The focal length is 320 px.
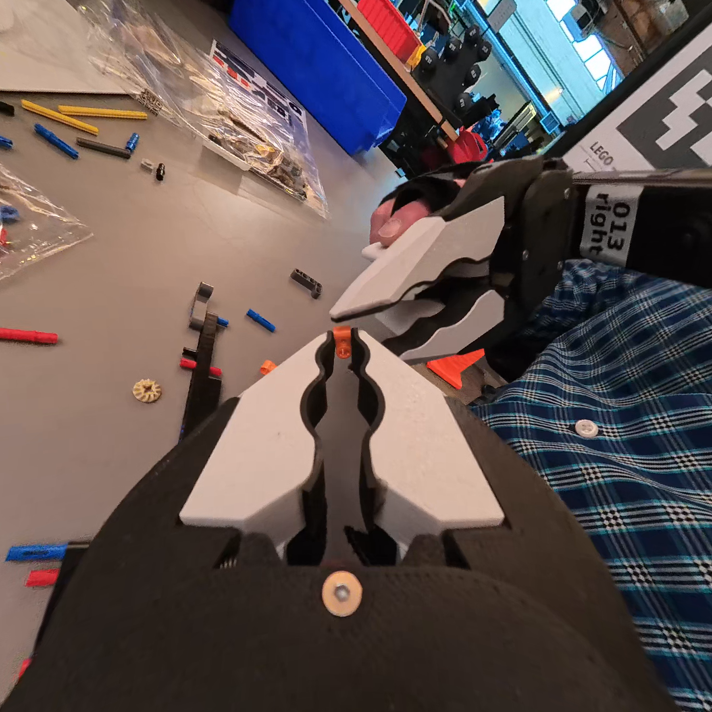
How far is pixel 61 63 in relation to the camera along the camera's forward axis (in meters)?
0.246

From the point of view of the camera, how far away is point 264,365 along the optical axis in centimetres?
22.2

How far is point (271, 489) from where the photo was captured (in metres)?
0.067

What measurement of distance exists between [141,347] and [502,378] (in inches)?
15.25

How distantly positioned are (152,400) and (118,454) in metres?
0.030

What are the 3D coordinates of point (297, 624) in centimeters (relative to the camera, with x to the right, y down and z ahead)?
(-0.8, 3.8, 4.4)

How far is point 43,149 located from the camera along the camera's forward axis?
203 millimetres

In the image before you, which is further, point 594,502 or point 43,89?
point 43,89

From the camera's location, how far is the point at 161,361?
0.599 ft

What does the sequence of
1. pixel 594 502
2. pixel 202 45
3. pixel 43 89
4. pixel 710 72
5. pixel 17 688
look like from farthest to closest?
pixel 710 72 → pixel 202 45 → pixel 43 89 → pixel 594 502 → pixel 17 688

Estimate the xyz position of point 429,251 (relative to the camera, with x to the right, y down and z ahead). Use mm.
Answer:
(32, -45, 148)

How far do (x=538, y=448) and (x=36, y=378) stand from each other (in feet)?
0.856

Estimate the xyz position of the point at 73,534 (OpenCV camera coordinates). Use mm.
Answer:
(-114, 72, 122)

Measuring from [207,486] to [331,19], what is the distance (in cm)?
87.3

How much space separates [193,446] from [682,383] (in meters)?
0.273

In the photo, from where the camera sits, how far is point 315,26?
0.496 metres

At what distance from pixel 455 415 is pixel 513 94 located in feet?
22.445

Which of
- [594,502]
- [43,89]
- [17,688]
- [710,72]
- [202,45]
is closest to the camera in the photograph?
[17,688]

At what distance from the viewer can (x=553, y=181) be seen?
0.176 meters

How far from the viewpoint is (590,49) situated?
5.208 metres

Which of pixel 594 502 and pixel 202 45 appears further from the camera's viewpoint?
pixel 202 45

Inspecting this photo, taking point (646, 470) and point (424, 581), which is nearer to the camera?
point (424, 581)

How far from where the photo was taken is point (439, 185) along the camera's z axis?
0.169 metres
